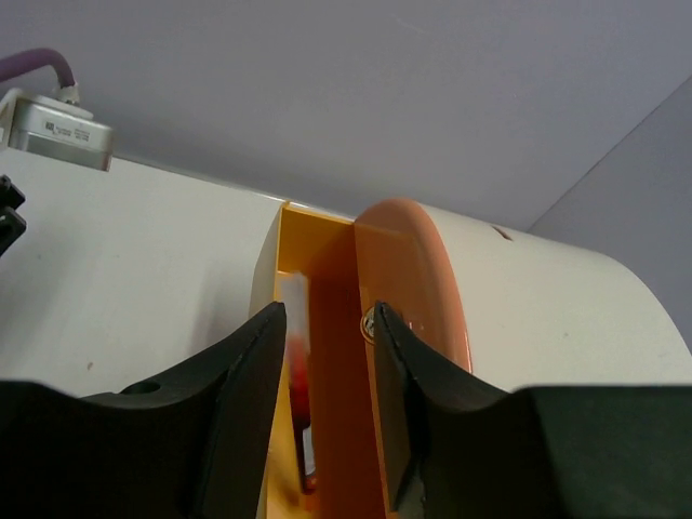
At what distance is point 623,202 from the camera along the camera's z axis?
0.529 m

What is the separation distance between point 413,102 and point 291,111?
0.146 meters

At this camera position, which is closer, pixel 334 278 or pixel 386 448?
pixel 386 448

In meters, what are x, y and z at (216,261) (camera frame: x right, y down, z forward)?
(-0.141, -0.005, 0.459)

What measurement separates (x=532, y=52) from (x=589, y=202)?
9.04 inches

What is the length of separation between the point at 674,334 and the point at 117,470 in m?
0.297

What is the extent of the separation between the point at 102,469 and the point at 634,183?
0.623 m

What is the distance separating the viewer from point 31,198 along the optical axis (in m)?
0.421

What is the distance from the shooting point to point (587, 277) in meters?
0.250

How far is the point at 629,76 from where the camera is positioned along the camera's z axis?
0.479 metres

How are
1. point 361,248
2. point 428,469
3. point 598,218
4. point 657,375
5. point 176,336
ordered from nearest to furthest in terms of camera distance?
1. point 428,469
2. point 657,375
3. point 361,248
4. point 176,336
5. point 598,218

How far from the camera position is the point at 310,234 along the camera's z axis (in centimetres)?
31.6

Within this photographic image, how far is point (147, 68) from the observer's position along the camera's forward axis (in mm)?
464

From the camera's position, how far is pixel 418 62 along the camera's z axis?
18.23 inches

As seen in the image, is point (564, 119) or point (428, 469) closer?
point (428, 469)

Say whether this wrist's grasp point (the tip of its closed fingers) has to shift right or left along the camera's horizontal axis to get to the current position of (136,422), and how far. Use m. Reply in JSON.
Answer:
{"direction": "left", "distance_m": 0.016}

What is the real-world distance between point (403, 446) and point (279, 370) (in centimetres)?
6.7

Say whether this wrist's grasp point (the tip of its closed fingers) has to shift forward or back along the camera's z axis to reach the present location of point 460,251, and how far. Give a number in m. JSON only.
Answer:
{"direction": "forward", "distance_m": 0.063}

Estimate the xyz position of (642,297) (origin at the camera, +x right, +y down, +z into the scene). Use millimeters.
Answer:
(183, 20, 259)

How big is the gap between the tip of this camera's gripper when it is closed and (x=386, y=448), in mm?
55

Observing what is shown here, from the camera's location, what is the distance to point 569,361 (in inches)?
7.84

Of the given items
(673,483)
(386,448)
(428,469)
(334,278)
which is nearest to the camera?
(673,483)

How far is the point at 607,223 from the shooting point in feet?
1.783

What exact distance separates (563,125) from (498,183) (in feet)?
0.356

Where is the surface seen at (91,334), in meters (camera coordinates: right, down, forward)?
(-0.223, 0.060, 0.367)

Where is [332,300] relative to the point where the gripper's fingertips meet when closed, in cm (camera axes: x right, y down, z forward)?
(-0.5, 1.0, 18.6)

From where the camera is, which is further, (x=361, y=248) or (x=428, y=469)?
(x=361, y=248)
